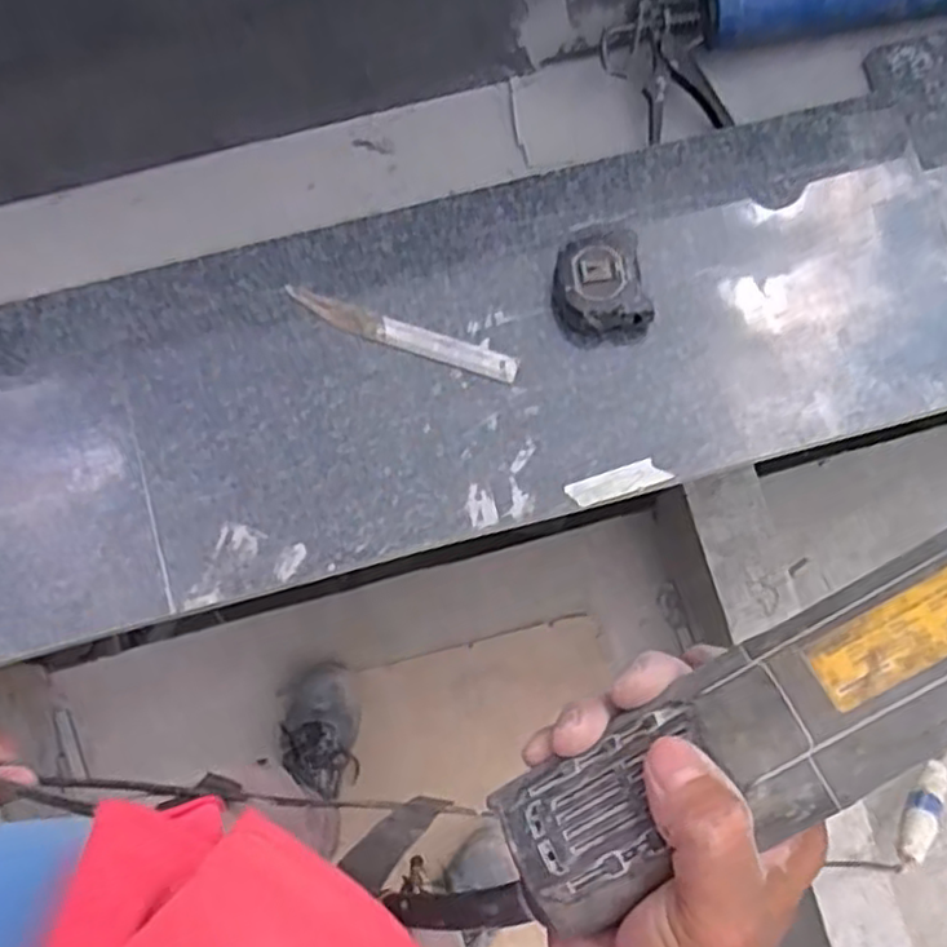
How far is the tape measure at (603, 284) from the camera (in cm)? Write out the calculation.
Edges: (603, 225), (603, 343)
Physical size across the view ≈ 10.9 cm
Apparent size = 343 − 225 = 118 px
Focal length ≈ 860 px
Depth = focal length × physical size ÷ apparent size = 860 × 10.9 ÷ 118 = 79.4 cm
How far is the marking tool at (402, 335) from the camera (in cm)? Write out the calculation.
Edges: (292, 301), (518, 373)
Physical size across the view ≈ 22.0 cm
Apparent size = √((518 − 292)² + (373 − 301)²) = 237 px
Depth = focal length × physical size ÷ apparent size = 860 × 22.0 ÷ 237 = 79.8 cm
